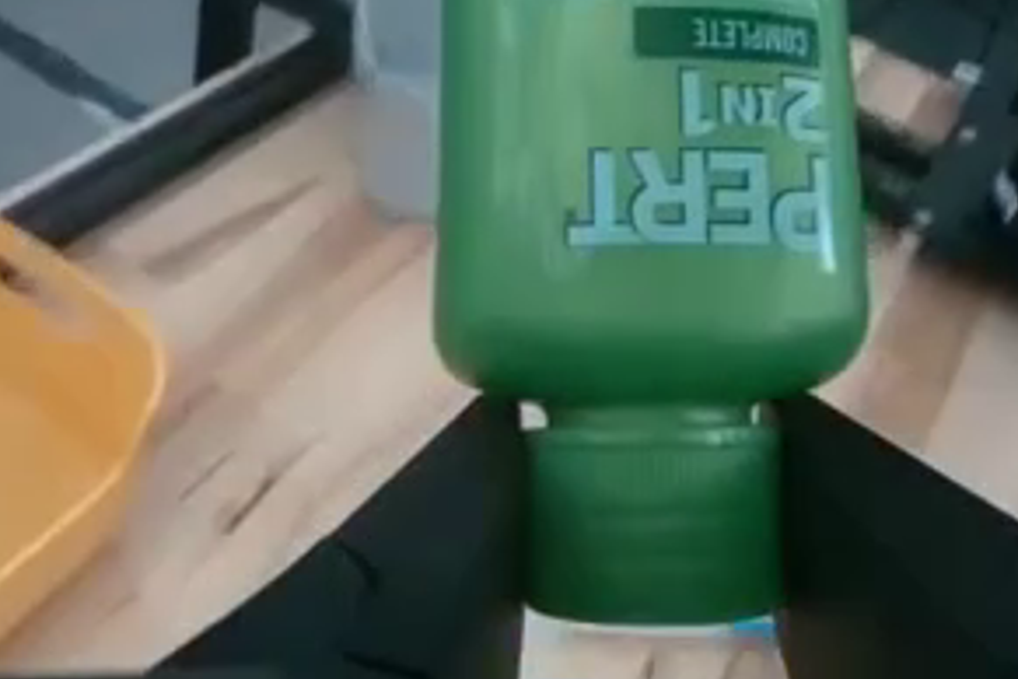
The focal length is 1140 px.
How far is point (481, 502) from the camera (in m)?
0.080
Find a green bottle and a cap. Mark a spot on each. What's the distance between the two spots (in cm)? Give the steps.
Green bottle: pixel (652, 229), depth ≈ 8.9 cm
Cap: pixel (652, 474), depth ≈ 8.9 cm
Gap in the image plane ≈ 1.9 cm
Depth gap = 8.9 - 8.9 = 0.0 cm
Straight-line distance = √(gap in the image plane² + depth gap²) = √(1.9² + 0.0²) = 1.9 cm
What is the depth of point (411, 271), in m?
0.528
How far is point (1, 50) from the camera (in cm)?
192.6
